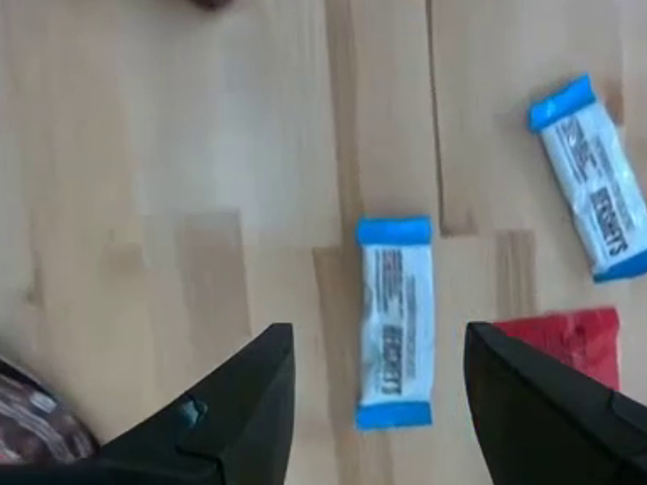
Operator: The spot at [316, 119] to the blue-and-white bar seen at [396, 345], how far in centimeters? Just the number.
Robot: 10.3
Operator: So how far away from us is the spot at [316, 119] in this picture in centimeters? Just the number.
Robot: 24.0
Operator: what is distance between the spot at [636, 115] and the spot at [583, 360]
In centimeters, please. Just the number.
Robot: 11.4
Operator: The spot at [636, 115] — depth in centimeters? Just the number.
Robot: 24.4
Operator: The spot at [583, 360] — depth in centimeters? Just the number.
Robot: 25.0
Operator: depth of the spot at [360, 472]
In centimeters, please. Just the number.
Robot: 25.2
